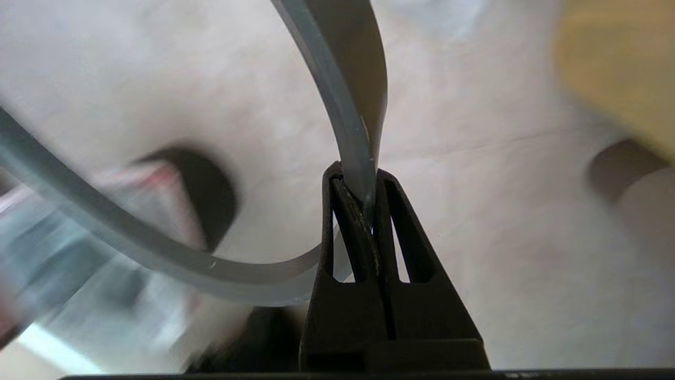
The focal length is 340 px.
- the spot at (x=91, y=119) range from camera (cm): 62.1
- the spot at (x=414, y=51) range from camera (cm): 49.0
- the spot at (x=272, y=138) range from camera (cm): 58.4
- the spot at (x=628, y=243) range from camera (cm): 58.5
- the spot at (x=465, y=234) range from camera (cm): 62.0
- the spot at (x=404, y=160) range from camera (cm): 57.0
